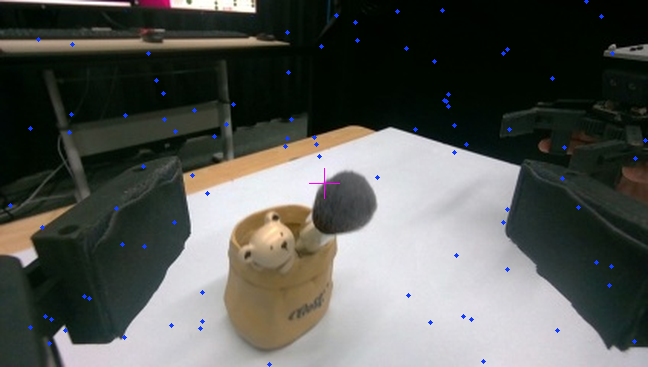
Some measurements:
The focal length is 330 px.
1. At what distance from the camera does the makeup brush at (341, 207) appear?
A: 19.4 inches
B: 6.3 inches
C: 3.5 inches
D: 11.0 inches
B
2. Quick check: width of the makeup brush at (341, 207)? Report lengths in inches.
0.9 inches
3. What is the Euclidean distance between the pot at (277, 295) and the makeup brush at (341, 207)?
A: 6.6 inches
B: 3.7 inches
B
